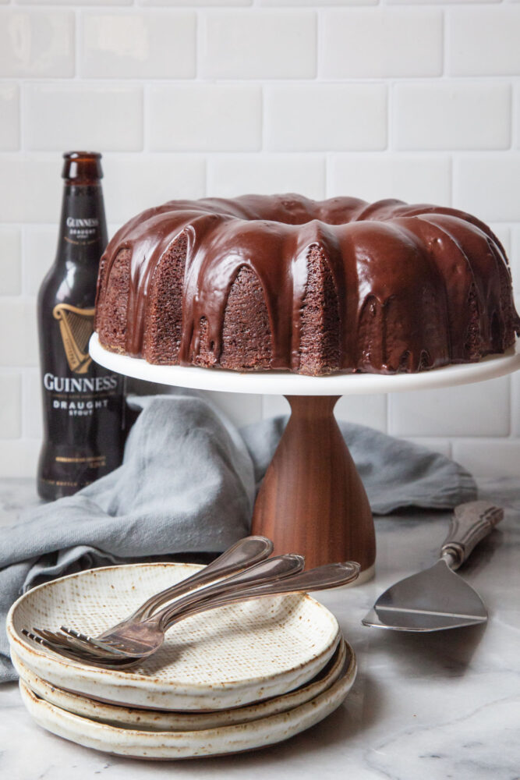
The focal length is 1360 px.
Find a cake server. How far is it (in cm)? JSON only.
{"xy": [440, 580], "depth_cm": 77.7}
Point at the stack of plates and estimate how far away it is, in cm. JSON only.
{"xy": [187, 673], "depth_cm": 65.1}
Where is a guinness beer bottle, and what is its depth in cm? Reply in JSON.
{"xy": [68, 344], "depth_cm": 95.0}
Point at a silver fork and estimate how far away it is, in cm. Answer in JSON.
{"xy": [221, 596], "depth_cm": 69.5}
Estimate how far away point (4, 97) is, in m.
1.014
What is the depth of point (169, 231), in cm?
77.6
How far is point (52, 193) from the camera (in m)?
1.031
